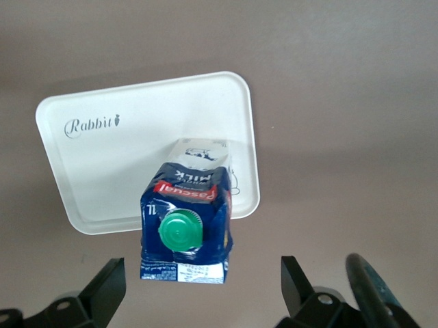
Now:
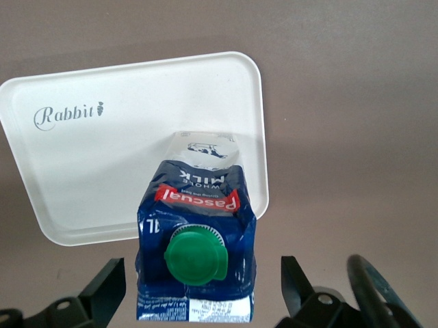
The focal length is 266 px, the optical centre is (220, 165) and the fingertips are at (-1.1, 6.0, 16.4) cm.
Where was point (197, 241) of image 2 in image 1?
[181, 221]
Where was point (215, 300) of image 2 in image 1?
[195, 264]
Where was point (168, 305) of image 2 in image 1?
[162, 268]
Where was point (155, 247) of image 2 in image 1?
[153, 224]
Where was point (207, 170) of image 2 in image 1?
[198, 170]
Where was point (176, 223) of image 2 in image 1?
[168, 208]
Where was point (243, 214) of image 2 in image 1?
[216, 202]
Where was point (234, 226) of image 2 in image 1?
[209, 210]
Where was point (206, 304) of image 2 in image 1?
[189, 268]
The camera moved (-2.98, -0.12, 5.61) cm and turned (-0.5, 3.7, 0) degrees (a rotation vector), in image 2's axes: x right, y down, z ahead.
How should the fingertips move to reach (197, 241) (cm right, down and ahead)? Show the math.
Same point in image 1: (181, 221)
Lens distortion: small
Corrected for the turn = (181, 221) rotated by (0.5, -3.7, 0) degrees = (163, 219)
Shift in x = 163 - 197 = -34 px
Pixels from centre = 163 - 220 = -57 px
Depth = (focal length * move right - pixels from centre * move ahead) / shift = (266 * (-2.98) - (-57) * 5.61) / (-34) = (-792.68 - (-319.77)) / (-34) = -472.91 / (-34) = 13.9 cm
Right of the camera = (x - centre x) * depth / focal length = (197 - 220) * 13.9 / 266 = -1.2 cm
Down from the camera = (y - centre y) * depth / focal length = (241 - 165) * 13.9 / 266 = 4.0 cm
From the fingertips = (right, down, depth) - fingertips = (-1.2, 4.0, 13.9) - (-1.1, 6.0, 16.4) = (-0.1, -2.0, -2.5) cm
Between the fingers? no
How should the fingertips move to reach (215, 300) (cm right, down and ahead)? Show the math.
Same point in image 1: (195, 264)
Lens distortion: small
Corrected for the turn = (195, 264) rotated by (0.5, -3.7, 0) degrees = (178, 262)
Shift in y = 262 - 300 = -38 px
Pixels from centre = 262 - 165 = 97 px
Depth = (focal length * move down - pixels from centre * move ahead) / shift = (266 * (-0.12) - 97 * 5.61) / (-38) = (-31.92 - 544.17) / (-38) = -576.09 / (-38) = 15.2 cm
Right of the camera = (x - centre x) * depth / focal length = (215 - 220) * 15.2 / 266 = -0.3 cm
Down from the camera = (y - centre y) * depth / focal length = (300 - 165) * 15.2 / 266 = 7.7 cm
From the fingertips = (right, down, depth) - fingertips = (-0.3, 7.7, 15.2) - (-1.1, 6.0, 16.4) = (0.8, 1.7, -1.2) cm
Between the fingers? maybe
